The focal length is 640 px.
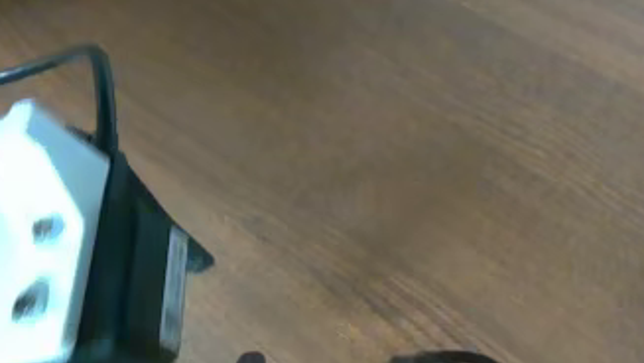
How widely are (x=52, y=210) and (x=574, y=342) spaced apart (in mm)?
380

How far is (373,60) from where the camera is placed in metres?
0.567

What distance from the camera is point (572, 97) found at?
514 millimetres

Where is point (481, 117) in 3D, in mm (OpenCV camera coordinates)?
(132, -53, 522)

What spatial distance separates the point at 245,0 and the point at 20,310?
516mm

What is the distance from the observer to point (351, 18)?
1.940 ft

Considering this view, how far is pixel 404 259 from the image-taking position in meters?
0.483

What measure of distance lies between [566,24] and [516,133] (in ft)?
0.385

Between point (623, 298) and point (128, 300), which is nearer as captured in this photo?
point (128, 300)

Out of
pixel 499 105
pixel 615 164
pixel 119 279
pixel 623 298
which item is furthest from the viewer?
pixel 499 105

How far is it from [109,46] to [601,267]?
1.606 ft

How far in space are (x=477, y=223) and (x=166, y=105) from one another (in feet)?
0.981

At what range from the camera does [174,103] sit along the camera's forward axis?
0.587 metres

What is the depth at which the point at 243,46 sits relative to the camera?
60.1 cm

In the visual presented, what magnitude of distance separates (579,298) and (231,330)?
0.254 meters

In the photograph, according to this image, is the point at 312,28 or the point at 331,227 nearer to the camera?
the point at 331,227

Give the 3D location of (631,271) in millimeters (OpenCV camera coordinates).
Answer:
(220, 64, 448)

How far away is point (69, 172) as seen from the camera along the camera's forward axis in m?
0.158

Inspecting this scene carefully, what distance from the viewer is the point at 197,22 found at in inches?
24.62

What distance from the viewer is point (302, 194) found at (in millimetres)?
524

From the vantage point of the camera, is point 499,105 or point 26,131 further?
point 499,105

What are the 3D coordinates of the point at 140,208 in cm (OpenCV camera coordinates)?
(-4.7, 0.7, 16.7)

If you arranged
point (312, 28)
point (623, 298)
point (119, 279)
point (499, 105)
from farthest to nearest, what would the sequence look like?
point (312, 28), point (499, 105), point (623, 298), point (119, 279)
